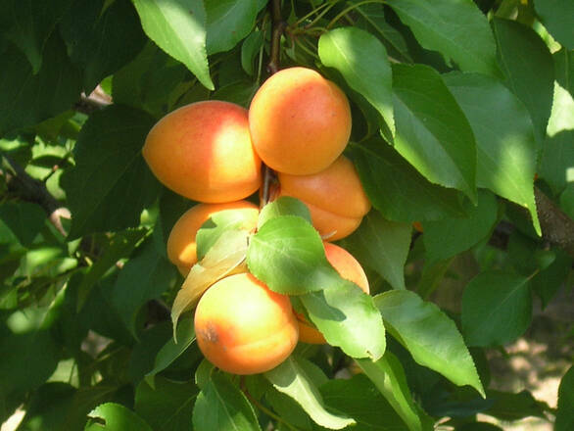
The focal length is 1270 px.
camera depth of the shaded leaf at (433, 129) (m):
0.547
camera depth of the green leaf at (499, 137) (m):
0.574
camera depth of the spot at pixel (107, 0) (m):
0.622
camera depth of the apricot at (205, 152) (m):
0.544
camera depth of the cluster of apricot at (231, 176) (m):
0.544
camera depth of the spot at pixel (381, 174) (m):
0.570
